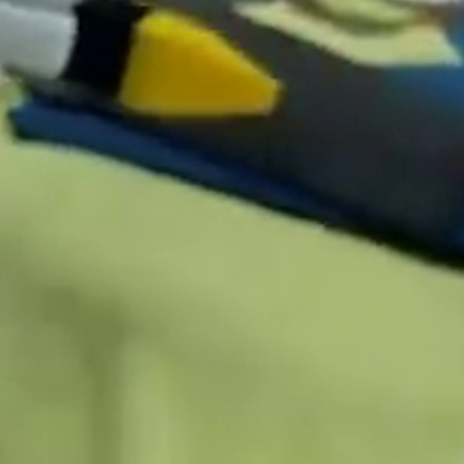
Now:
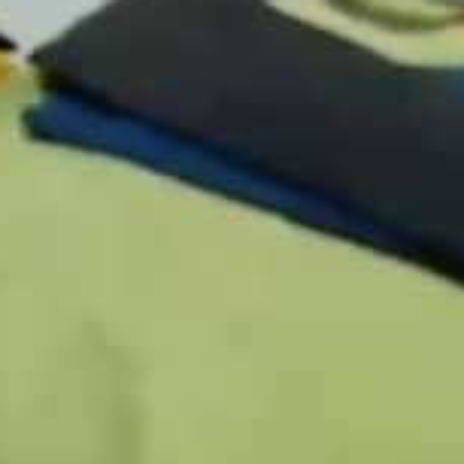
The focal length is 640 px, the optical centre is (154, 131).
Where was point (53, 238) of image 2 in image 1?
[36, 227]
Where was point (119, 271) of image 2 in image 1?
[98, 254]
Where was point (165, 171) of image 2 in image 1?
[140, 164]
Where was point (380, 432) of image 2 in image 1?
[340, 390]
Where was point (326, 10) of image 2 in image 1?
[292, 16]
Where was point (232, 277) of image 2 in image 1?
[202, 256]
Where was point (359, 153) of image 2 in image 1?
[320, 143]
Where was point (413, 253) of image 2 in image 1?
[370, 231]
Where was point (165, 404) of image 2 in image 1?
[141, 371]
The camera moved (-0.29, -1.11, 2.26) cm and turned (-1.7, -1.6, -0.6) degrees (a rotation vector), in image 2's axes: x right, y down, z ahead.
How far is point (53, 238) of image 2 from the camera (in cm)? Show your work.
Same point in image 1: (36, 227)
Lens distortion: small
Corrected for the turn = (36, 227) rotated by (1.7, 1.6, 0.6) degrees = (54, 206)
Parallax in y = 206 - 238 = -32 px
Pixels from centre = 206 - 131 = 75 px
Depth = (focal length * move down - pixels from centre * move ahead) / parallax = (640 * (-1.11) - 75 * 2.26) / (-32) = (-710.4 - 169.5) / (-32) = -879.9 / (-32) = 27.5 cm
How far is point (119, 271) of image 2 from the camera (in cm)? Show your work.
Same point in image 1: (98, 254)
Lens distortion: small
Corrected for the turn = (98, 254) rotated by (1.7, 1.6, 0.6) degrees = (115, 234)
Parallax in y = 234 - 271 = -37 px
Pixels from centre = 234 - 131 = 103 px
Depth = (focal length * move down - pixels from centre * move ahead) / parallax = (640 * (-1.11) - 103 * 2.26) / (-37) = (-710.4 - 232.78) / (-37) = -943.18 / (-37) = 25.5 cm
